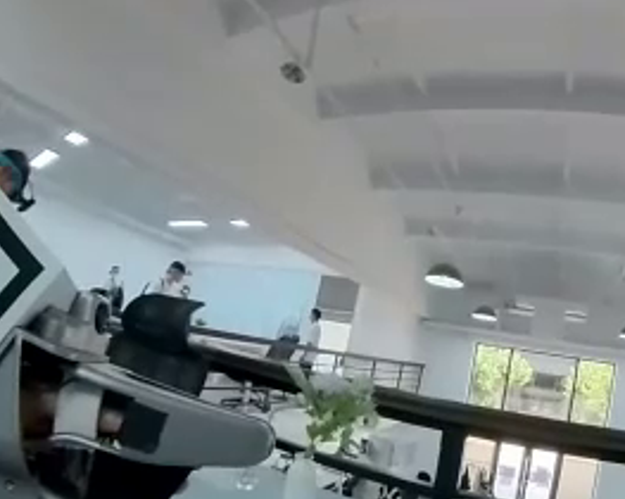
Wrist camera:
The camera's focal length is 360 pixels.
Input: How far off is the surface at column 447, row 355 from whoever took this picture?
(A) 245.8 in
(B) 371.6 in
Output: A
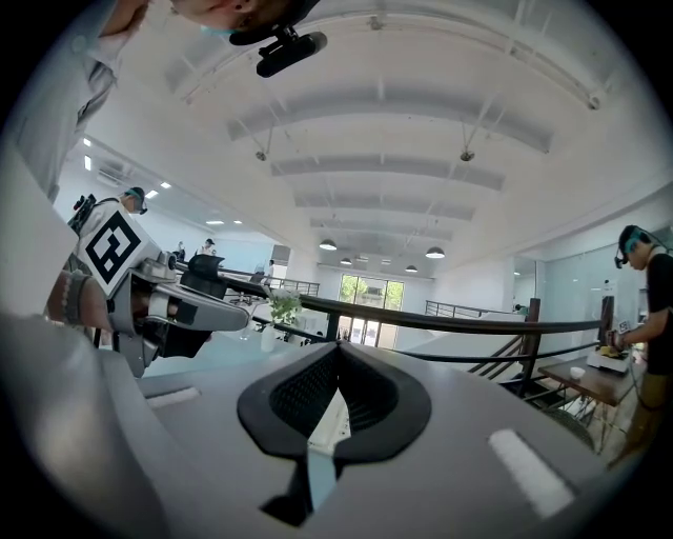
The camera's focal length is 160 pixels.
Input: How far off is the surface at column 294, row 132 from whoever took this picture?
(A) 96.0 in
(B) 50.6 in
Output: A
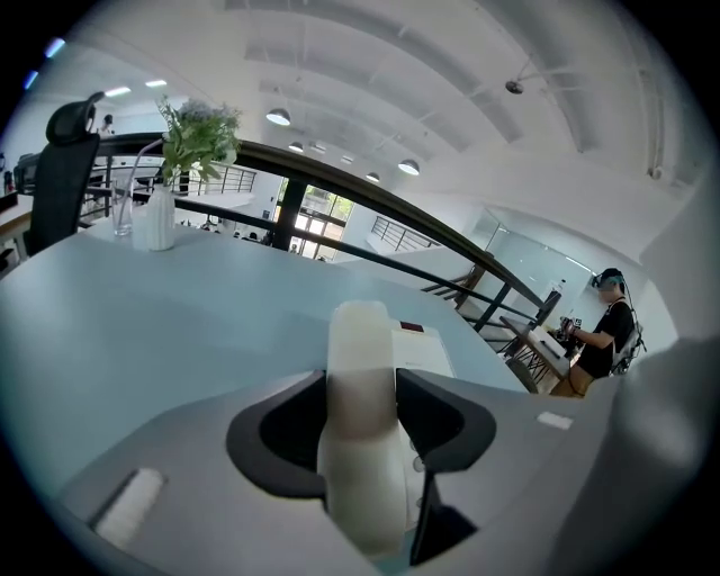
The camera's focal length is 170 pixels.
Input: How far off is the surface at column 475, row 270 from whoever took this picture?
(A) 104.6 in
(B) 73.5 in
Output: A
